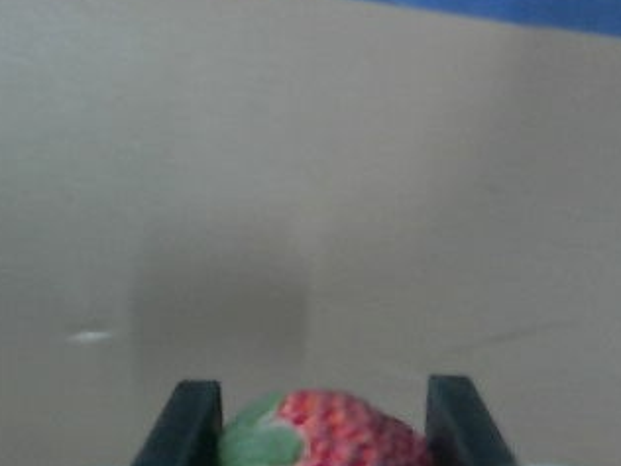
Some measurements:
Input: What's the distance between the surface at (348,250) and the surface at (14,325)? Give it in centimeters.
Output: ~5.9 centimeters
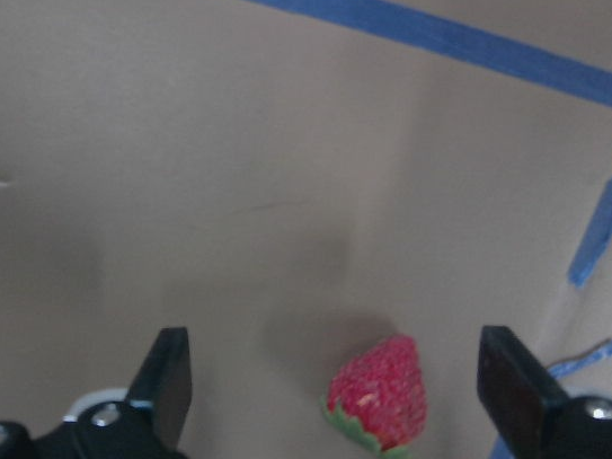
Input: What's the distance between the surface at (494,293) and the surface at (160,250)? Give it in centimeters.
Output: ~11.1 centimeters
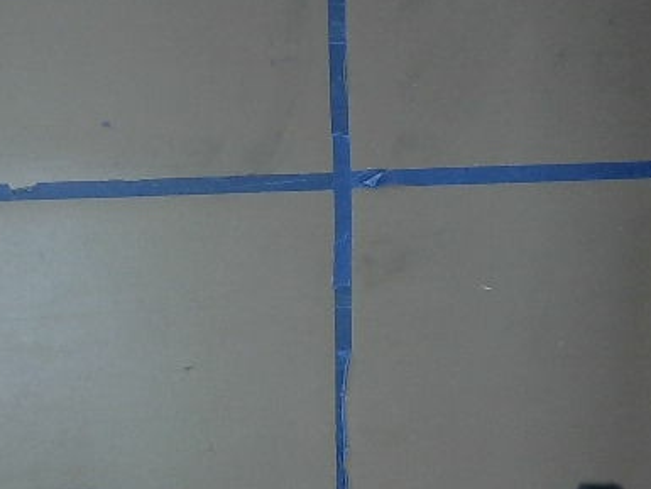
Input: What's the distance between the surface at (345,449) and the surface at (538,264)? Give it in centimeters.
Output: ~15.8 centimeters
